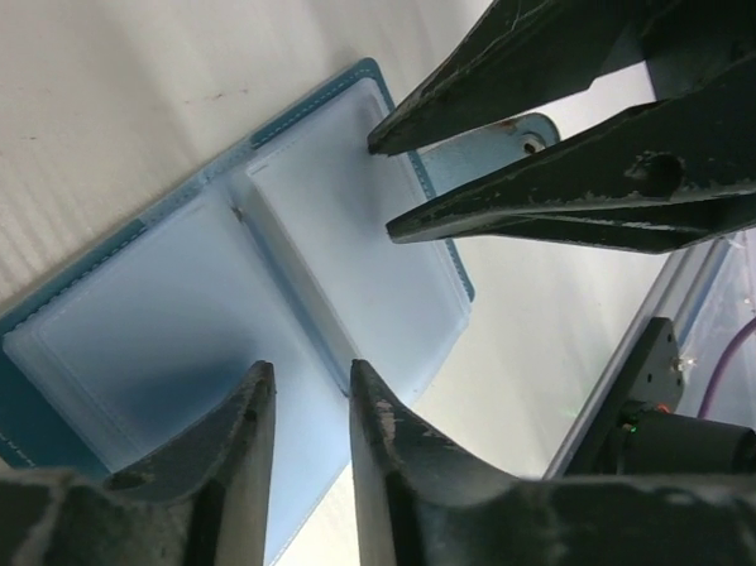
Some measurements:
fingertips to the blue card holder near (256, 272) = 0.03 m.
